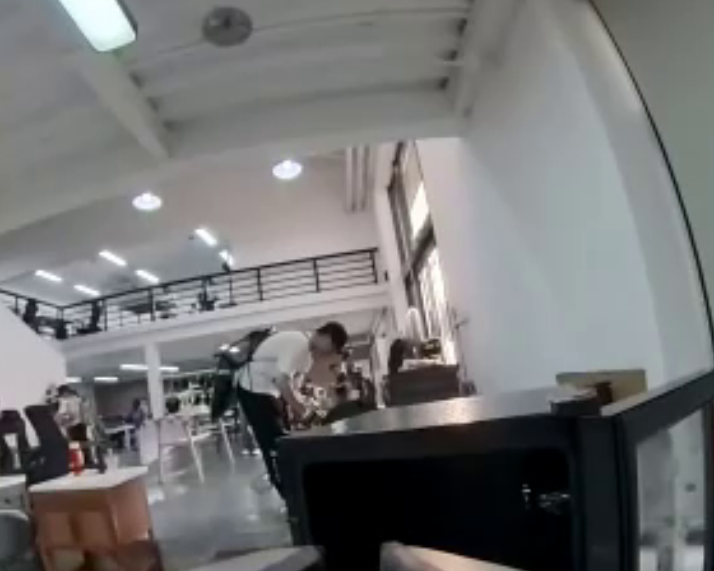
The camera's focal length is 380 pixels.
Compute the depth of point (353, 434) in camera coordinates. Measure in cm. around 45.4 cm
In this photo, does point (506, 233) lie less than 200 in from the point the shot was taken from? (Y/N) Y
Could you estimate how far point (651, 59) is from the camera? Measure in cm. around 126.3 cm
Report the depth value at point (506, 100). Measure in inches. around 83.2 in
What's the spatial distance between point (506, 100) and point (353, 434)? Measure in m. around 2.251 m
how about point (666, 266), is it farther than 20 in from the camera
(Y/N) Y
